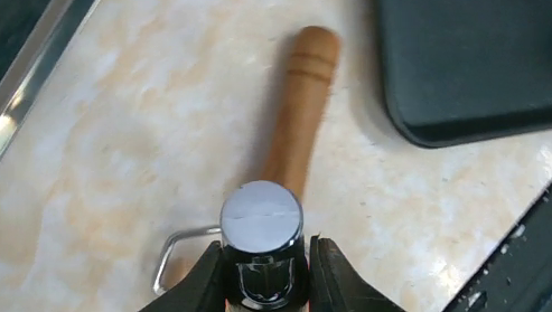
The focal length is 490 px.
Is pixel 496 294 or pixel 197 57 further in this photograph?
pixel 496 294

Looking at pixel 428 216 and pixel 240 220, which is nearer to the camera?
pixel 240 220

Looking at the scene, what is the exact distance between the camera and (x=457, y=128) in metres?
0.339

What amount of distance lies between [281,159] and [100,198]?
10.4 centimetres

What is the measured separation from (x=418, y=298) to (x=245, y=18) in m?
0.225

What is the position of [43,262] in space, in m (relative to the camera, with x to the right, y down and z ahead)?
(-0.127, 0.058, 0.258)

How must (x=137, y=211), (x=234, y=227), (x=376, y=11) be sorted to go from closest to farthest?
(x=234, y=227)
(x=137, y=211)
(x=376, y=11)

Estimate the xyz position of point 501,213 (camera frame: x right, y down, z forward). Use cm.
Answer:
(17.2, 4.4, 36.6)

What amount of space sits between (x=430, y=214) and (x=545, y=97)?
5.32 inches

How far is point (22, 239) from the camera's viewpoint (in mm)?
255

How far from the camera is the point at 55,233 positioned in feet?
0.855

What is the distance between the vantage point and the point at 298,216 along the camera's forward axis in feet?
0.361

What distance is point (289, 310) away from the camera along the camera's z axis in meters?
0.124

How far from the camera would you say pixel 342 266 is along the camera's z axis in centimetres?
11.8

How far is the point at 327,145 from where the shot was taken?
1.032 ft

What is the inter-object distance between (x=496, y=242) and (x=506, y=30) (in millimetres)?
158

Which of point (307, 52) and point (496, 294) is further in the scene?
point (496, 294)

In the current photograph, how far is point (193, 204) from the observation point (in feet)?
0.937

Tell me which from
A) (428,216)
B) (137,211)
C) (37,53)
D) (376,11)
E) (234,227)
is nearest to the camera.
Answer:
(234,227)

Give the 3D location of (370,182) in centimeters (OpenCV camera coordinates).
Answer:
(6.3, 1.9, 32.6)

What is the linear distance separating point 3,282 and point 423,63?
11.50 inches

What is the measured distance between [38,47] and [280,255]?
0.206 meters

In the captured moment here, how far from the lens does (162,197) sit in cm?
28.0
